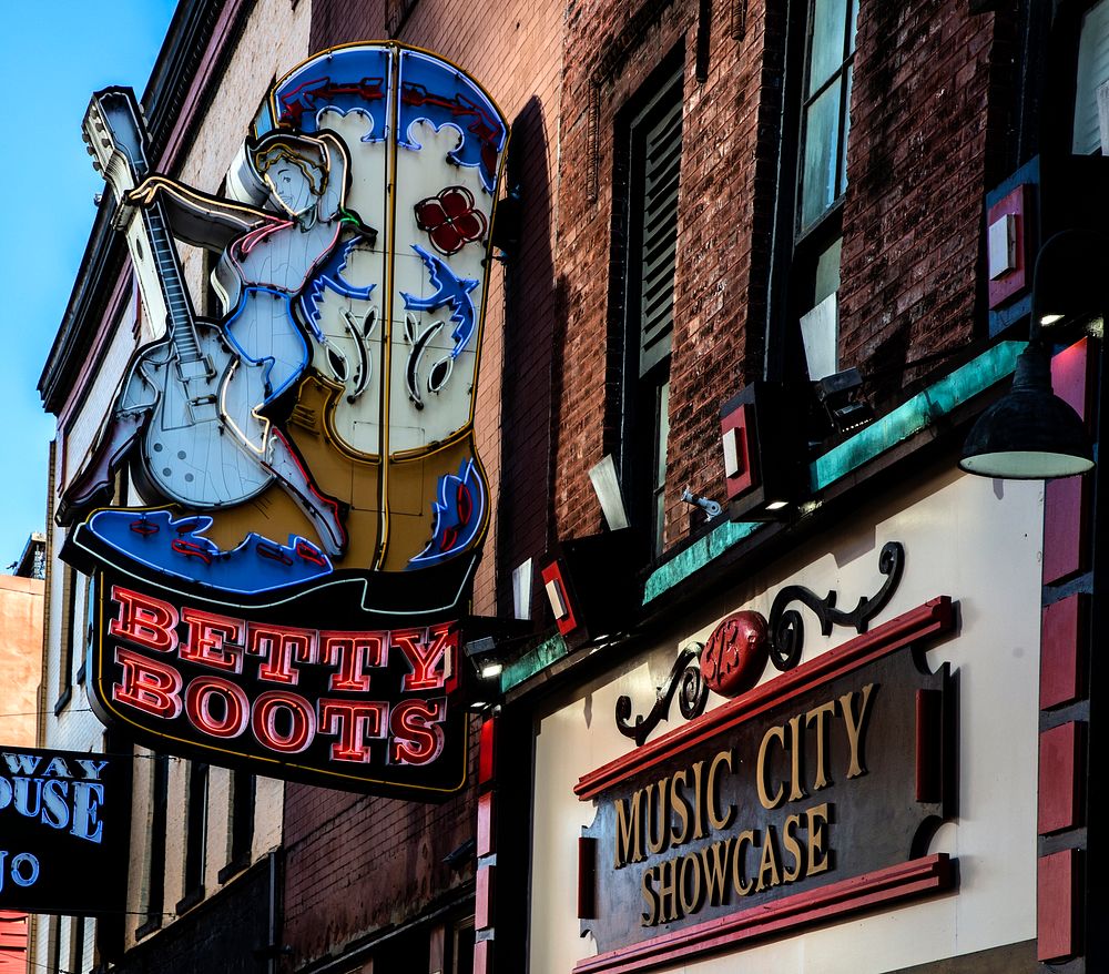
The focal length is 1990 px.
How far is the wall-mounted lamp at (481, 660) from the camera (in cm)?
1206.2
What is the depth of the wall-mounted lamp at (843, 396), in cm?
860.9
